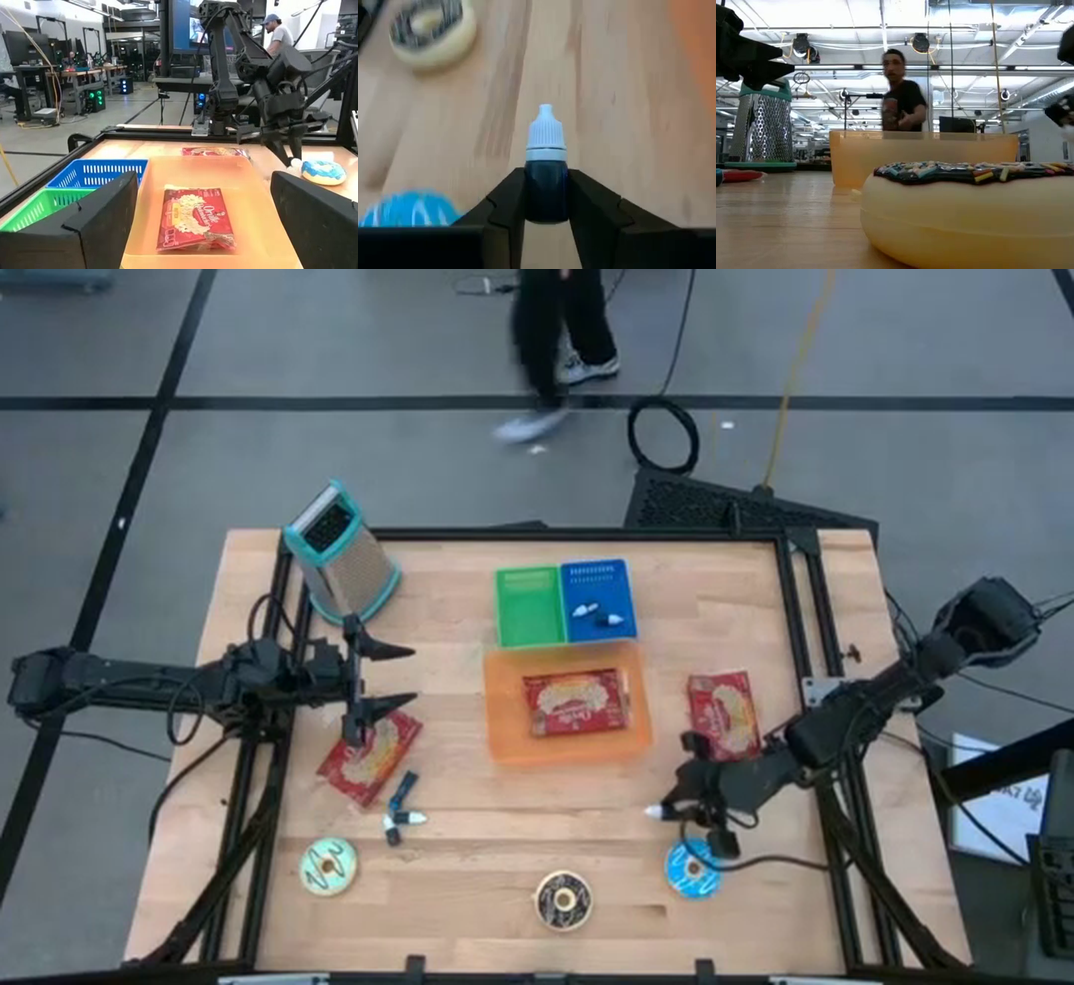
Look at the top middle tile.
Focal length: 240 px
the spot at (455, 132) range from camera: 0.183 metres
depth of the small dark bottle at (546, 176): 0.095 metres
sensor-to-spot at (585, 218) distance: 0.079 metres
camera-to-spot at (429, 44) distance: 0.196 metres
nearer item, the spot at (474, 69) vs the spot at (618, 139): the spot at (618, 139)
